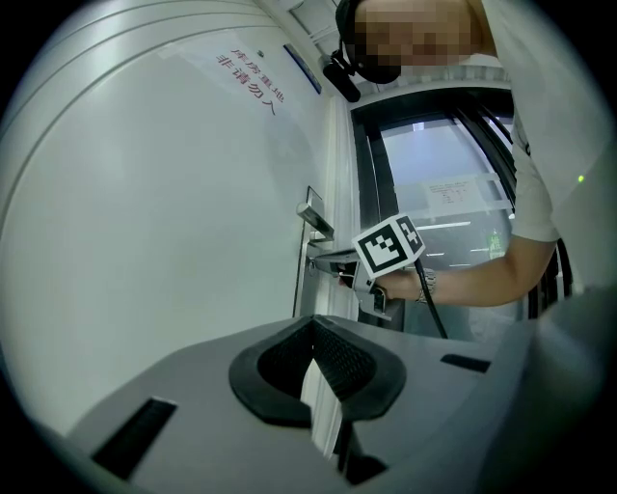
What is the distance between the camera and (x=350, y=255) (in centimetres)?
23.4

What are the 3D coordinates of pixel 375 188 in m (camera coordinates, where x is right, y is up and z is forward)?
(0.412, 0.345, 0.806)

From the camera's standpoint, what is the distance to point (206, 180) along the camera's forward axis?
157 mm

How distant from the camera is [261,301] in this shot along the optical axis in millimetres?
218

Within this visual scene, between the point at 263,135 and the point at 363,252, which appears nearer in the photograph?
the point at 363,252

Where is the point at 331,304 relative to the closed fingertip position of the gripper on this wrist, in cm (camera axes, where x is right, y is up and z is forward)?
(5.1, -9.7, 24.0)

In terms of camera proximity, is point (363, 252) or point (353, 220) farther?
point (353, 220)

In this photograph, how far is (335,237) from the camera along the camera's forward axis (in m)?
0.398

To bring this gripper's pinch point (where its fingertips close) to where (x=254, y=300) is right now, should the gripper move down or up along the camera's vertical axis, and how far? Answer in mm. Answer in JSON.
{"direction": "down", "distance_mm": 32}

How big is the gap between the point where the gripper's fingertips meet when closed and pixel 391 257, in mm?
121

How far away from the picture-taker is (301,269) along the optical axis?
0.996 ft

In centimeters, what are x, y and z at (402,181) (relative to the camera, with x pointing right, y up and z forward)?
(55.9, 37.5, 73.1)

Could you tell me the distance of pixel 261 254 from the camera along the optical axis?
0.748ft

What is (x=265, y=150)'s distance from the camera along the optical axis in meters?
0.244

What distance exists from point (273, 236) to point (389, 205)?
746 millimetres

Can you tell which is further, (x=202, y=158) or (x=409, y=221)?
(x=409, y=221)

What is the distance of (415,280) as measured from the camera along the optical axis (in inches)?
7.54

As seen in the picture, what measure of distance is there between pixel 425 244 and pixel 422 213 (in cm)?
16.7

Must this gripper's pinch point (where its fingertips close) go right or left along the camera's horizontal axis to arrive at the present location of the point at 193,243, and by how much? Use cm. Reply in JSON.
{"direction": "left", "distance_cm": 14.1}

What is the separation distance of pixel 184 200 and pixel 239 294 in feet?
0.463

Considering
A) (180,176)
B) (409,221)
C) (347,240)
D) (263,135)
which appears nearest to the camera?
(180,176)

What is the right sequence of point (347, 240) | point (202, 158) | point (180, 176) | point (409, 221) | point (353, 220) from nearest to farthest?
1. point (180, 176)
2. point (202, 158)
3. point (409, 221)
4. point (347, 240)
5. point (353, 220)

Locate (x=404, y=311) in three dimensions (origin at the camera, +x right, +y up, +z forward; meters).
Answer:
(0.441, -0.302, 0.560)

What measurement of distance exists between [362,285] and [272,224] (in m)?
0.179

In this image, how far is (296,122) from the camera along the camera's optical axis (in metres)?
0.335

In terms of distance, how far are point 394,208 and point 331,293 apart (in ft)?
2.109

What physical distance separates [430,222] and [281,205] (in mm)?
738
